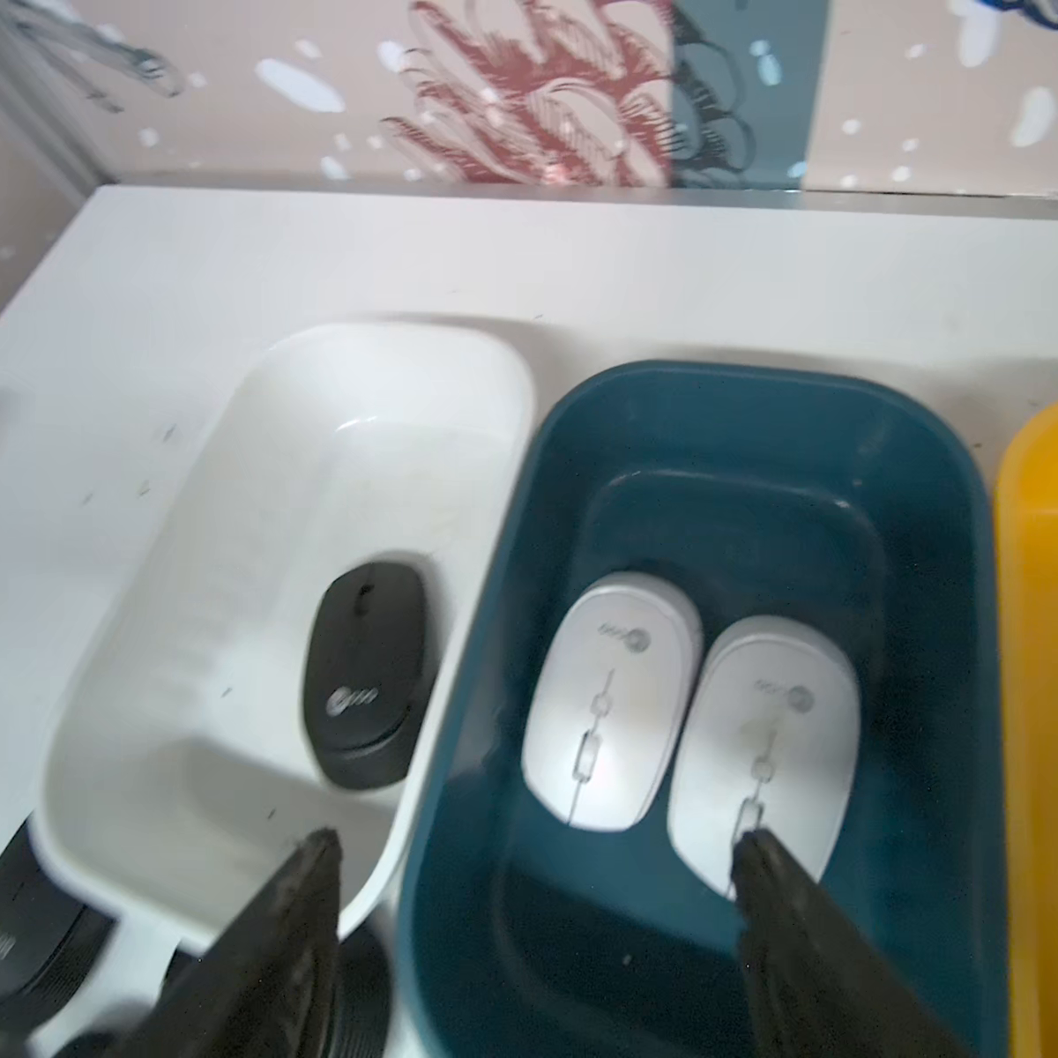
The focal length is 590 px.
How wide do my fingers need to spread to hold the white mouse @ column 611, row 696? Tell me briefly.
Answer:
5.8 cm, roughly.
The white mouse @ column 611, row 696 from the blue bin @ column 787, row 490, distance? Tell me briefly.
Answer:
I get 12.5 cm.
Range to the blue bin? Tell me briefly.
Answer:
The depth is 27.8 cm.
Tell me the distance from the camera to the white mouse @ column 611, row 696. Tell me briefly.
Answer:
Somewhere near 23.3 cm.
